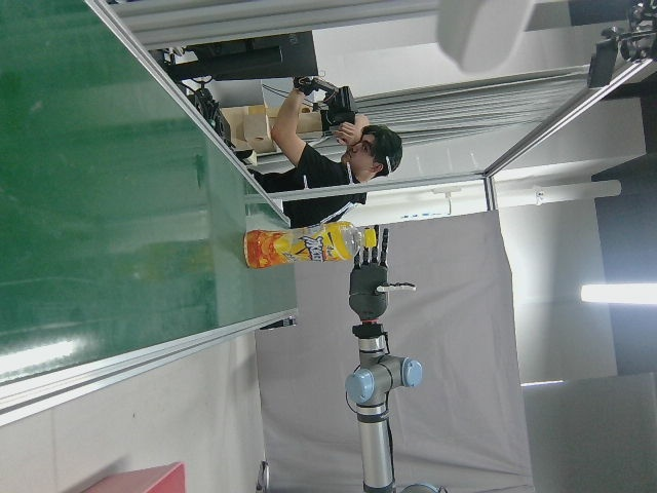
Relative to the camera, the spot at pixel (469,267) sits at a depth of 66.7 in.
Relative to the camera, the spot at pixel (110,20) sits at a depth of 14.5 in.
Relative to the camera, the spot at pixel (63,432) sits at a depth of 22.8 in.
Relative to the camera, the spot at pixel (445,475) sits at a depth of 64.1 in.
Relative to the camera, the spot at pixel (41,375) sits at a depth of 9.7 in.
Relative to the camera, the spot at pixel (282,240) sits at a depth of 31.8 in.
